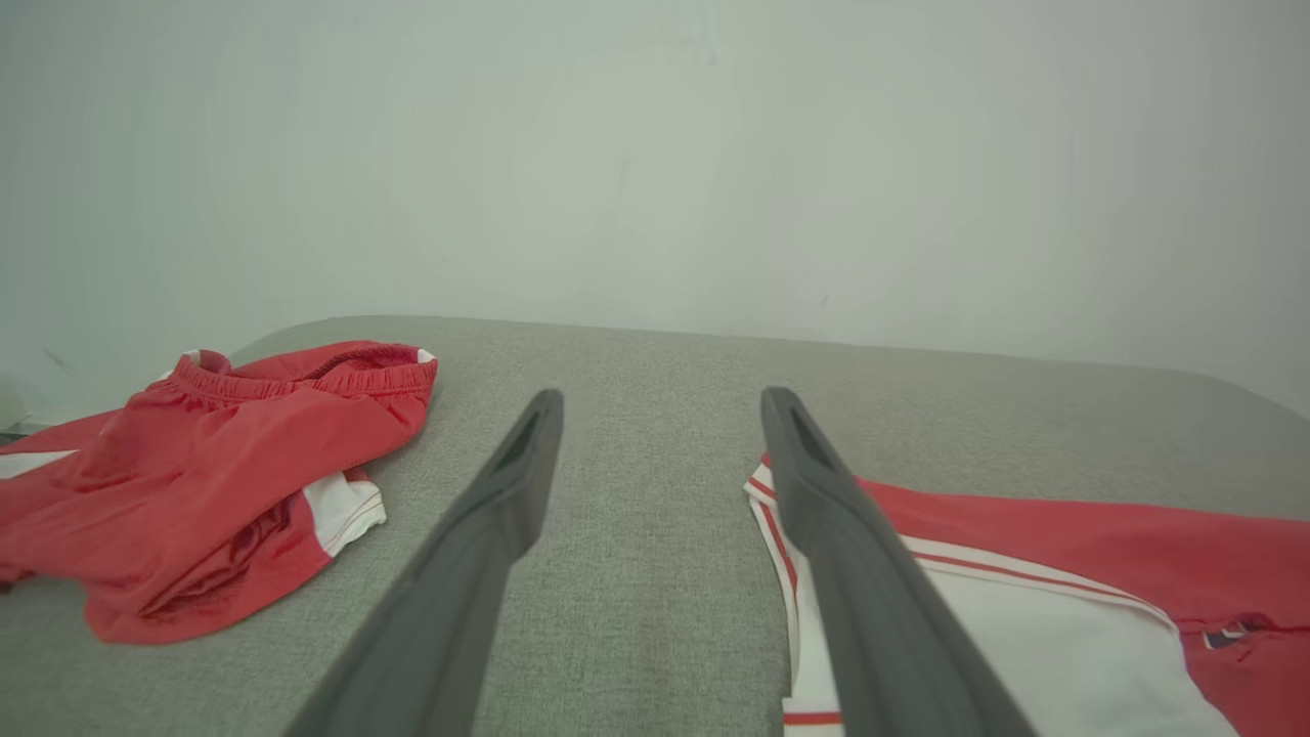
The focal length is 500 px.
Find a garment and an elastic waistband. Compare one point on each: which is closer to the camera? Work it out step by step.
Garment: pixel (184, 500), depth ~ 21.6 cm
Elastic waistband: pixel (207, 377), depth ~ 29.9 cm
Compare the depths: 21.6 < 29.9
Closer to the camera: garment
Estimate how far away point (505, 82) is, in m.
0.512
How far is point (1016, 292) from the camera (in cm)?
64.0
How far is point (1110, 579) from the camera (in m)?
0.217
